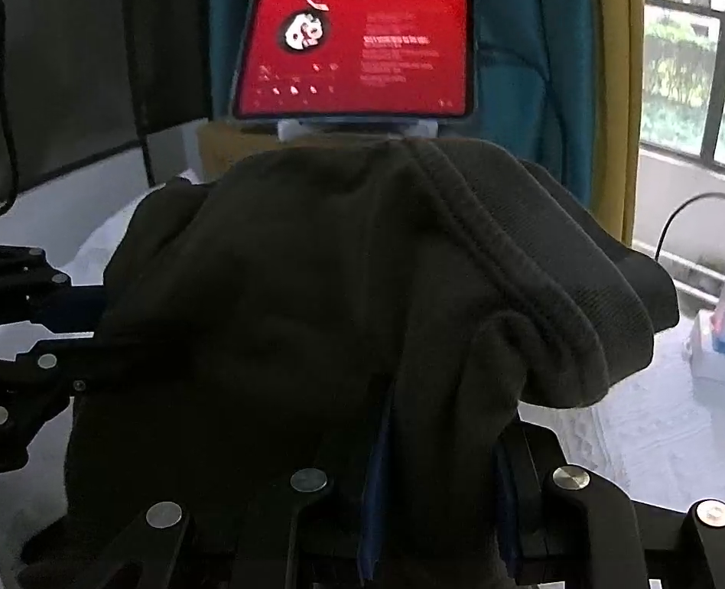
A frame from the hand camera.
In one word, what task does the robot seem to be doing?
Folding
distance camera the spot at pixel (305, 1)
0.432 m
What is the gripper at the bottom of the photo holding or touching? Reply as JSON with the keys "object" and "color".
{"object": "cloth", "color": "black"}
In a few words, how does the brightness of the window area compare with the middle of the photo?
Window bright, middle dark
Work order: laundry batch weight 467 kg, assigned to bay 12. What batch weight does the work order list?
467 kg
